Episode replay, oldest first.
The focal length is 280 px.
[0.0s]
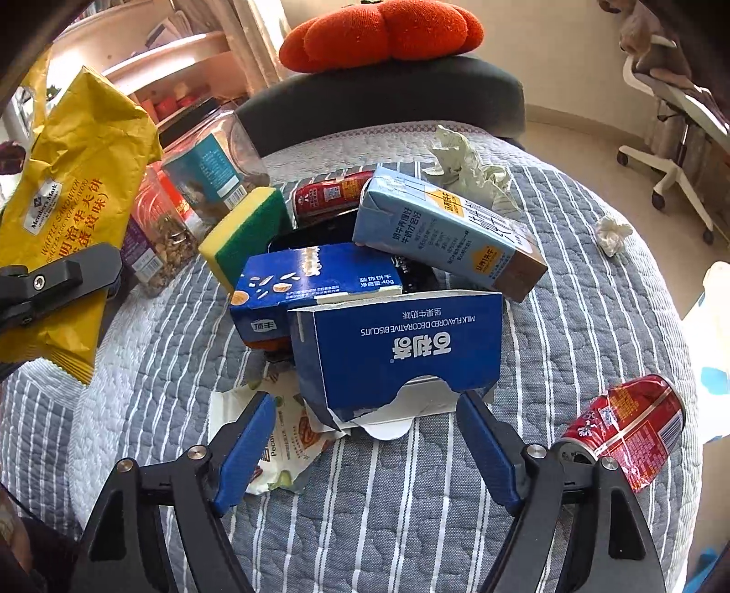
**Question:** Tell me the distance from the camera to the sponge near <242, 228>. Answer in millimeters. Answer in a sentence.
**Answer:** The distance from the camera to the sponge near <242, 228> is 184 mm.

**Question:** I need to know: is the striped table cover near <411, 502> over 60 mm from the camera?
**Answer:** Yep

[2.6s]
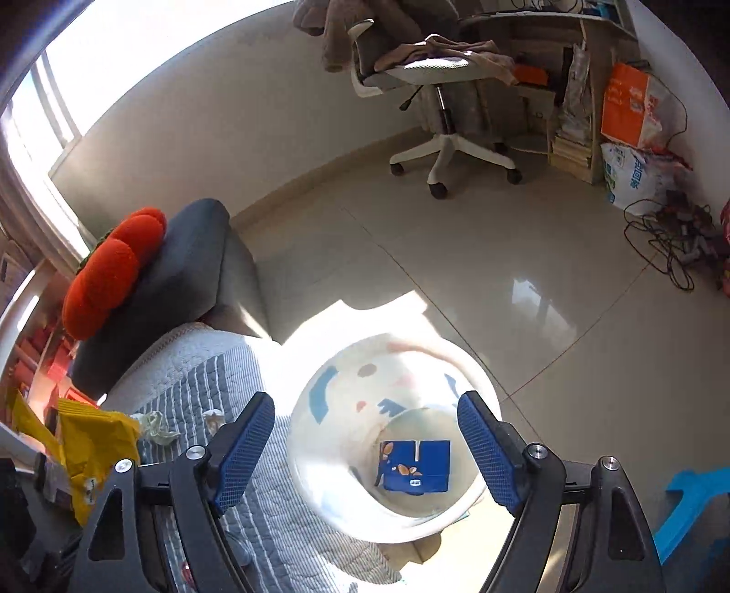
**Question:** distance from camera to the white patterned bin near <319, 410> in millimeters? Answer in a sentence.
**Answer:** In camera coordinates, the white patterned bin near <319, 410> has a depth of 271 mm.

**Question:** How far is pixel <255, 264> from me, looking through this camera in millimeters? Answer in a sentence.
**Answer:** In this image, the depth of pixel <255, 264> is roughly 1045 mm.

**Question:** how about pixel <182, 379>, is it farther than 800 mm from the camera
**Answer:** Nope

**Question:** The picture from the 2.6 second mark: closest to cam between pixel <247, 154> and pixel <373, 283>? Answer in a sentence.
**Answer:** Comparing how far pixel <247, 154> and pixel <373, 283> are from the camera, the nearer is pixel <373, 283>.

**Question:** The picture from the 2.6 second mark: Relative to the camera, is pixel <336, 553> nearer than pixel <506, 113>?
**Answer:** Yep

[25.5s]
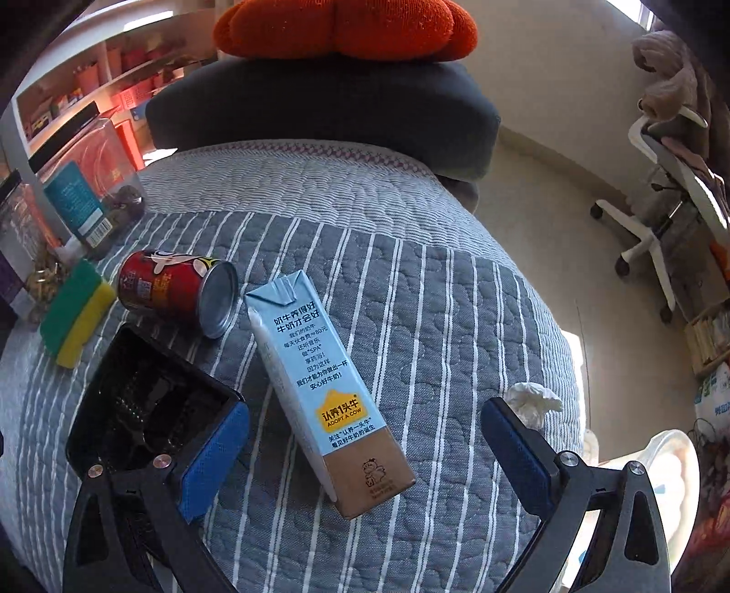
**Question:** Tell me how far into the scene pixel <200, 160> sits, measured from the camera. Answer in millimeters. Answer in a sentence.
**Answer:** Seen from the camera, pixel <200, 160> lies at a depth of 263 mm.

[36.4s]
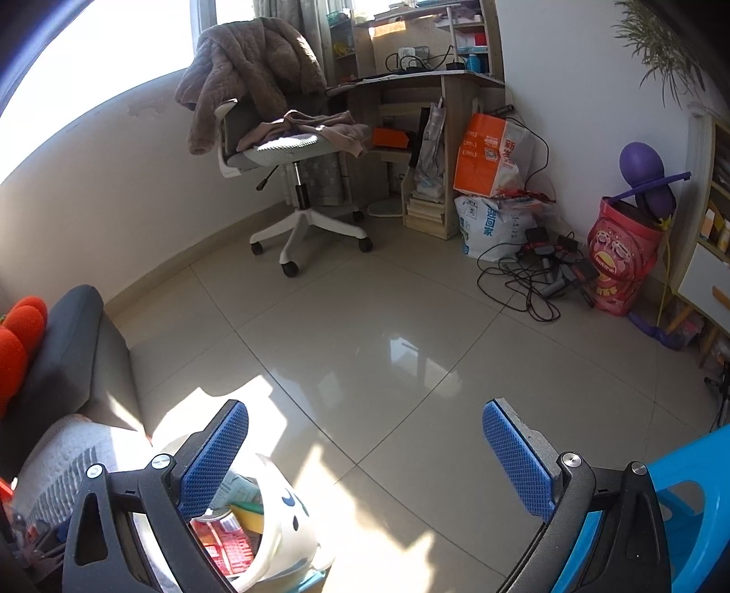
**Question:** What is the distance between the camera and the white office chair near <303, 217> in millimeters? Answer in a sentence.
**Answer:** The distance from the camera to the white office chair near <303, 217> is 1109 mm.

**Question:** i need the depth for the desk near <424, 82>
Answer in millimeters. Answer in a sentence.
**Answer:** From the viewpoint of this photo, the desk near <424, 82> is 875 mm away.

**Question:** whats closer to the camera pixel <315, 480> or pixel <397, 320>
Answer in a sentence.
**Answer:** Of pixel <315, 480> and pixel <397, 320>, the lower depth value goes to pixel <315, 480>.

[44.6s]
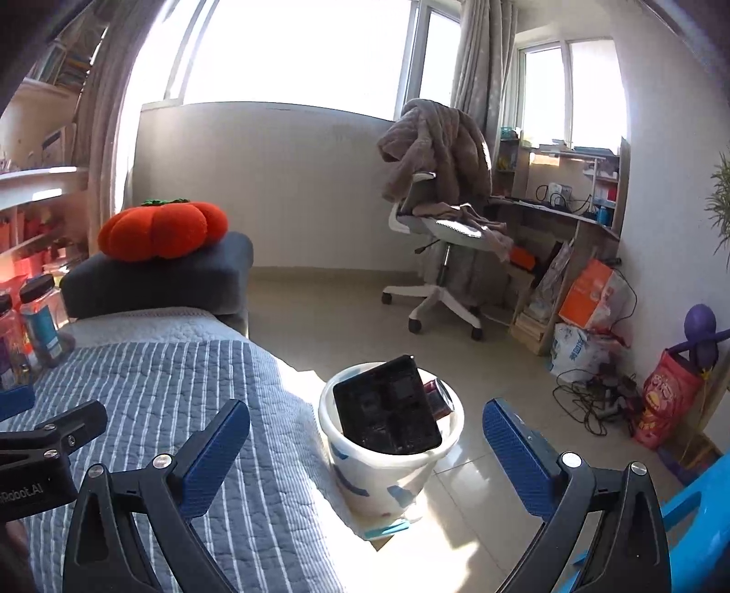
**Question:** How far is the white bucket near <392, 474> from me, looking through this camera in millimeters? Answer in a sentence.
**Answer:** The white bucket near <392, 474> appears at a camera distance of 281 mm.

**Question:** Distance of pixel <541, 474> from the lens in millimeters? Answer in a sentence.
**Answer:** In this image, the depth of pixel <541, 474> is roughly 61 mm.

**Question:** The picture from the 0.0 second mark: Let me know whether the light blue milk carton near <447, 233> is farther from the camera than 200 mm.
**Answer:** Nope

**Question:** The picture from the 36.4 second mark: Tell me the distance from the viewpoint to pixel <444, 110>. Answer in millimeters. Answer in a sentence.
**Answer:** From the lens, pixel <444, 110> is about 745 mm away.

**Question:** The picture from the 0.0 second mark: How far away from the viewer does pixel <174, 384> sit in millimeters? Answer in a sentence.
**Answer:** The z-distance from the camera to pixel <174, 384> is 195 mm.

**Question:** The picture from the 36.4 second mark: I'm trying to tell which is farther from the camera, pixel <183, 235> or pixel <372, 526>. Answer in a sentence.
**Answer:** When pixel <183, 235> and pixel <372, 526> are compared by camera distance, the farther is pixel <183, 235>.

